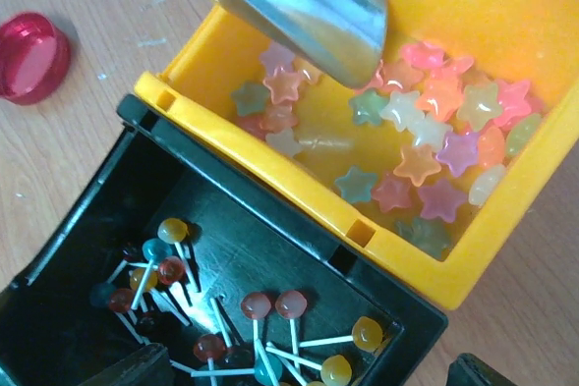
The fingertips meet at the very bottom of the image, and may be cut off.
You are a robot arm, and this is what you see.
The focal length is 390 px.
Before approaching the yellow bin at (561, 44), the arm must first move 0.09m right and 0.07m up.
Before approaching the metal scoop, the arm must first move 0.01m right and 0.08m up.
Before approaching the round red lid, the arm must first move 0.21m left and 0.07m up.
